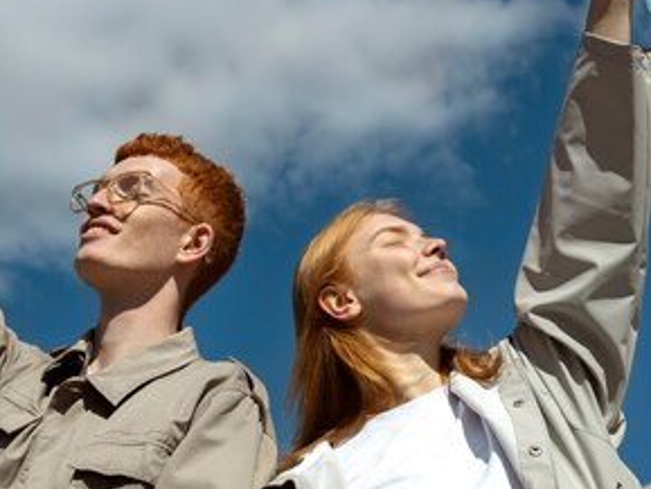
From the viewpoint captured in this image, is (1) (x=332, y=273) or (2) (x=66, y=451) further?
(1) (x=332, y=273)

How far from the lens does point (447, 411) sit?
3406 millimetres

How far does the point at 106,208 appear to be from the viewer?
3729mm

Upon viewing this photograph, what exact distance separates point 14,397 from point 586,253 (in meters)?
1.47

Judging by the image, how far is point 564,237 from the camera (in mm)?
3361

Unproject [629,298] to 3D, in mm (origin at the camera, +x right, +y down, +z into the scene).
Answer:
(747, 132, 3349)

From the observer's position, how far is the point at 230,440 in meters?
3.11

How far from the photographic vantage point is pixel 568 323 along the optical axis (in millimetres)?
3358

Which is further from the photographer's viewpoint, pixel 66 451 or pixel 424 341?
pixel 424 341

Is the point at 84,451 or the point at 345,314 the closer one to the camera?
the point at 84,451

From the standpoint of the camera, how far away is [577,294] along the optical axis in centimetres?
331

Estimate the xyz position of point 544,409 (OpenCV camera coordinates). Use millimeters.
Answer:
(513, 386, 3201)

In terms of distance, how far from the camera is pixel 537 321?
337 cm

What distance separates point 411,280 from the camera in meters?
3.67

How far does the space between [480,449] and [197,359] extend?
2.53 feet

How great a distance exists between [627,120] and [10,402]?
1.68 metres

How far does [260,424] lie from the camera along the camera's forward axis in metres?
3.33

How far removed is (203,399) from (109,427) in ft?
0.81

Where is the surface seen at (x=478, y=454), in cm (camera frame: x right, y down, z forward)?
(37, 50, 325)

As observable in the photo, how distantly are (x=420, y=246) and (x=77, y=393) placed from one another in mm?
1065

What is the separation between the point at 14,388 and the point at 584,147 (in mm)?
1563
